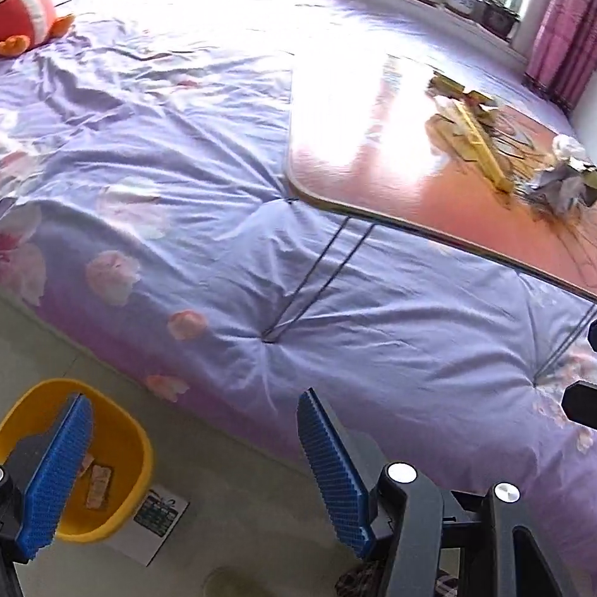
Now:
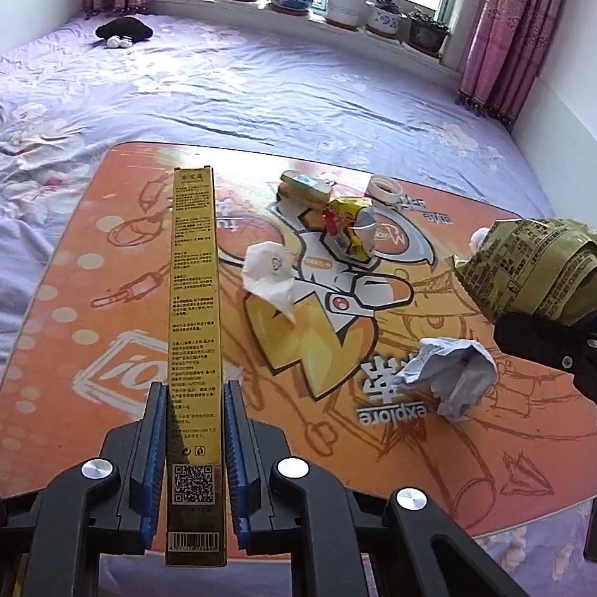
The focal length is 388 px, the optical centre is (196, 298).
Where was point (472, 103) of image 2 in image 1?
[537, 86]
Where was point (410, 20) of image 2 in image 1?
[484, 4]
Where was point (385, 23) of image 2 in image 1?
[462, 3]
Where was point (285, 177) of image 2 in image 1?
[435, 72]
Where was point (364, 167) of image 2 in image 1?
hidden
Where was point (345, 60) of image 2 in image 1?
[425, 31]
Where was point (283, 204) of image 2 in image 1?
[434, 89]
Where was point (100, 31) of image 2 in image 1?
out of view
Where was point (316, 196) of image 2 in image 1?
[457, 87]
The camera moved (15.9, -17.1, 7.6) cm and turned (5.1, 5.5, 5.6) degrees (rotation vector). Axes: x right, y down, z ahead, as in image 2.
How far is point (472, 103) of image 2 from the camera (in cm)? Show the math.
Same point in image 1: (537, 86)
Lens distortion: too large to triangulate
Estimated depth ≈ 119.1 cm
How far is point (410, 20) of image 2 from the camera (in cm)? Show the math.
Same point in image 1: (484, 4)
Lens distortion: too large to triangulate
Estimated depth ≈ 119.4 cm
